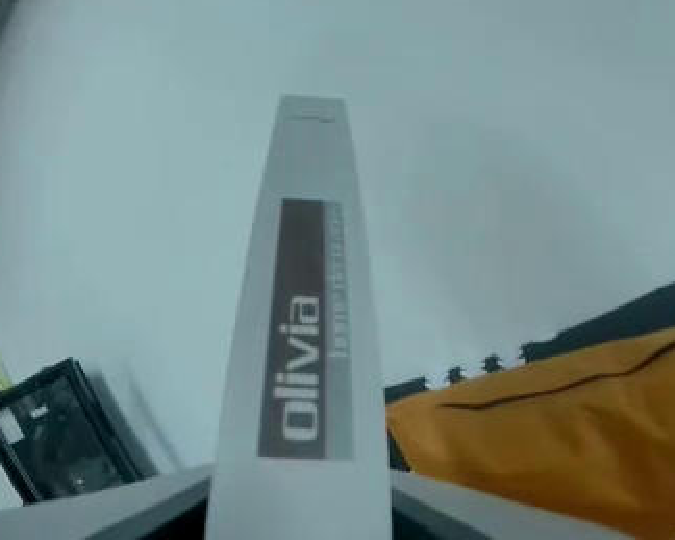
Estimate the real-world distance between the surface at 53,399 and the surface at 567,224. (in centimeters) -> 133.2
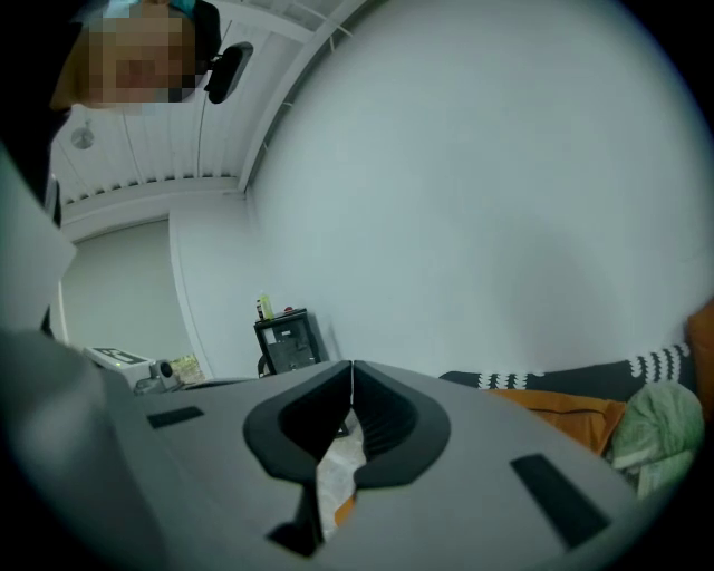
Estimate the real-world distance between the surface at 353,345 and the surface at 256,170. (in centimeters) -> 222.5
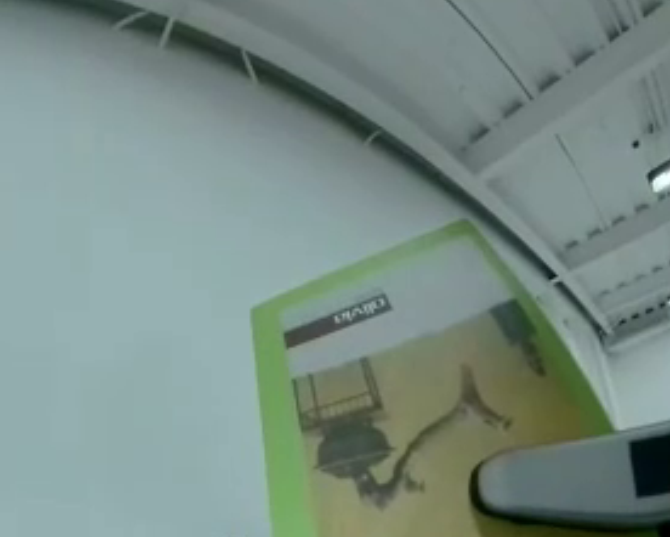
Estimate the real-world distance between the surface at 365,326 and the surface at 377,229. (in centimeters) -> 126.3
